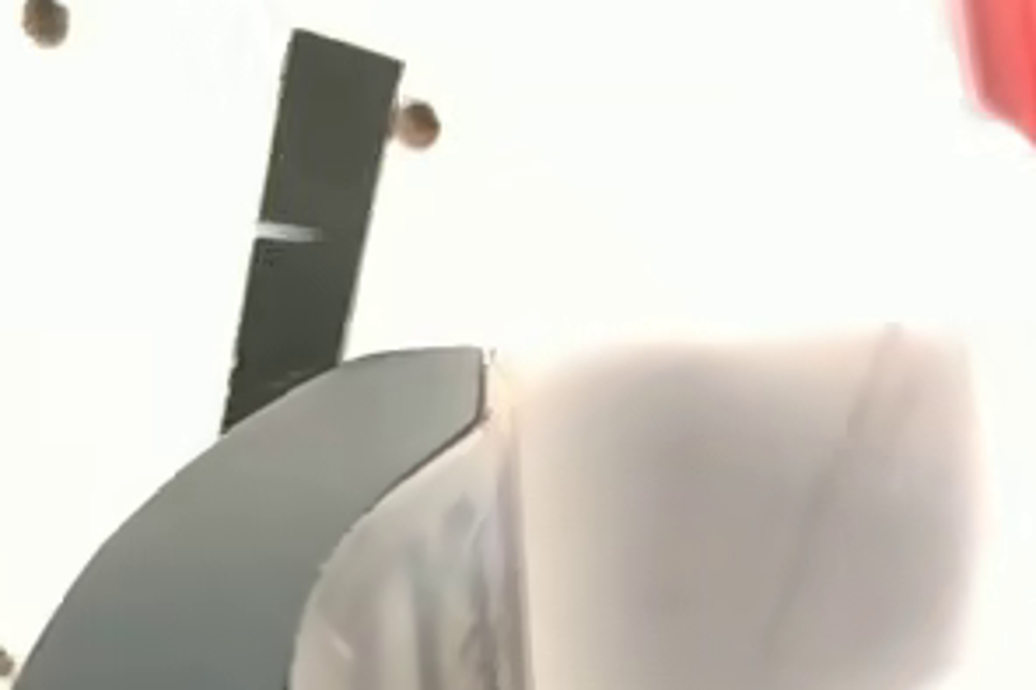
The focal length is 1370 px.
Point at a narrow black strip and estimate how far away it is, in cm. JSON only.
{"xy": [337, 89], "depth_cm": 22.7}
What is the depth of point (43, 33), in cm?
22.8
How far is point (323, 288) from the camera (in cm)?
24.4
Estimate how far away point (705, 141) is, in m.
0.224
